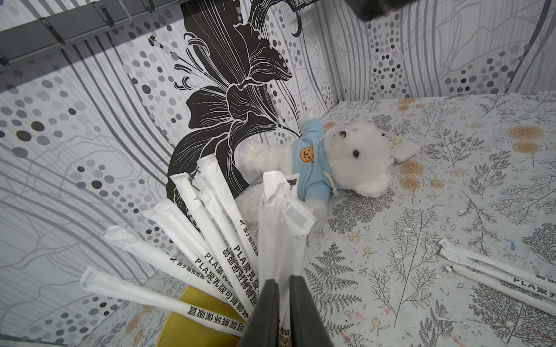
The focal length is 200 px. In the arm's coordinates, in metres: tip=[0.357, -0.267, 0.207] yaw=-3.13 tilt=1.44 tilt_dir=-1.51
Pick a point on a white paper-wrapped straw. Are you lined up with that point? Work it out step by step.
White paper-wrapped straw: pixel (116, 235)
Spot straight below the gripper: (281, 285)
Gap right in the picture ≈ -0.134 m
Gap up in the picture ≈ 0.054 m
Picture right, in the arm's axes = (cos(yaw), sin(yaw)) = (cos(-3.13), sin(-3.13)) = (-1.000, -0.012)
Picture up, in the arm's axes = (-sin(yaw), cos(yaw)) = (0.012, -1.000)
Move = gap right × picture right + gap up × picture up = -0.134 × (-1.000, -0.012) + 0.054 × (0.012, -1.000) = (0.135, -0.052) m
Goal = tip + move = (0.357, -0.267) + (0.135, -0.052) = (0.492, -0.319) m
Distance to move = √(0.135² + (-0.052)²) = 0.145 m
Lined up (within 0.02 m)? 0.145 ≥ 0.02, so no
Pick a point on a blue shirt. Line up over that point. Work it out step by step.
Blue shirt: pixel (309, 156)
Spot straight below the gripper: (281, 285)
Gap right in the picture ≈ 0.018 m
Gap up in the picture ≈ 0.280 m
Picture right, in the arm's axes = (cos(yaw), sin(yaw)) = (cos(-3.13), sin(-3.13)) = (-1.000, -0.012)
Picture up, in the arm's axes = (-sin(yaw), cos(yaw)) = (0.012, -1.000)
Move = gap right × picture right + gap up × picture up = 0.018 × (-1.000, -0.012) + 0.280 × (0.012, -1.000) = (-0.015, -0.280) m
Goal = tip + move = (0.357, -0.267) + (-0.015, -0.280) = (0.342, -0.547) m
Distance to move = √((-0.015)² + (-0.280)²) = 0.280 m
Lined up before moving (within 0.02 m)? 0.280 ≥ 0.02, so no
